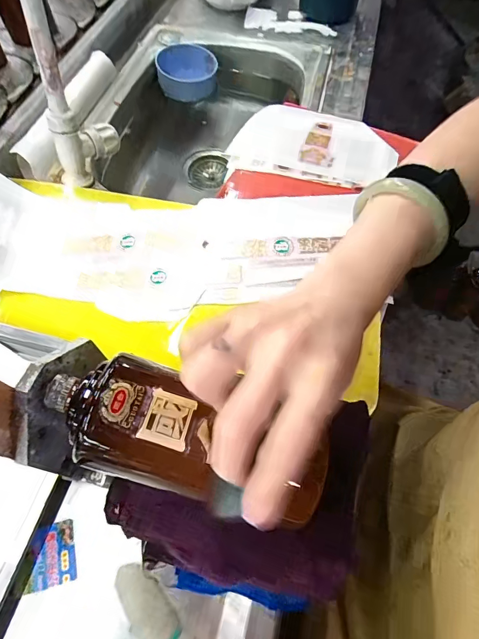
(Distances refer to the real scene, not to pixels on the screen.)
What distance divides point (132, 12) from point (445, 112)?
1.795 meters

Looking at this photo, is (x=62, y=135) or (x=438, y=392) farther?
(x=438, y=392)

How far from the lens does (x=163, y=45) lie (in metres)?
0.700

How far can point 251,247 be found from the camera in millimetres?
445

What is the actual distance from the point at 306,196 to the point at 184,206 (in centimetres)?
16.2

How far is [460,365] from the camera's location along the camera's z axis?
42.15 inches

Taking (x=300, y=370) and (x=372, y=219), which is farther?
(x=372, y=219)

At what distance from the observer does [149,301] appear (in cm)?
41.5

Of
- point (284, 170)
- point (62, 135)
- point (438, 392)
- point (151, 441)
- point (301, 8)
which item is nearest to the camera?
point (151, 441)

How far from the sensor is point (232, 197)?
0.489m

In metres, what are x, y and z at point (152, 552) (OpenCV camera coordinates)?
(-0.071, 0.192, 0.306)

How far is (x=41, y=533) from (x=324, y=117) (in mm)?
633

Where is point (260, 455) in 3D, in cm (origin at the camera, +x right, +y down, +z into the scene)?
(1.0, 6.6, 17.9)

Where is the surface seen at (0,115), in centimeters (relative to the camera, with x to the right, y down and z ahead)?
(-34.5, -29.5, 53.7)

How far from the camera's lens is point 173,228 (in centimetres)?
46.6

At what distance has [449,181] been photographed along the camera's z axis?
0.266 metres

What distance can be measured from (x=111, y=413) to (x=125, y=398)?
0.012 m

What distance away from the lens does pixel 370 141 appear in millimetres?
544

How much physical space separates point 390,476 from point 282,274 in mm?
248

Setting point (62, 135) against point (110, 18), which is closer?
point (62, 135)

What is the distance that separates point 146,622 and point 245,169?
496 mm

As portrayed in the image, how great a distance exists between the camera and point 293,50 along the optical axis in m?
0.703

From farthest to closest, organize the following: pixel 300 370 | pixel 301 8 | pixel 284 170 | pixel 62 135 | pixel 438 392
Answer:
pixel 438 392, pixel 301 8, pixel 284 170, pixel 62 135, pixel 300 370
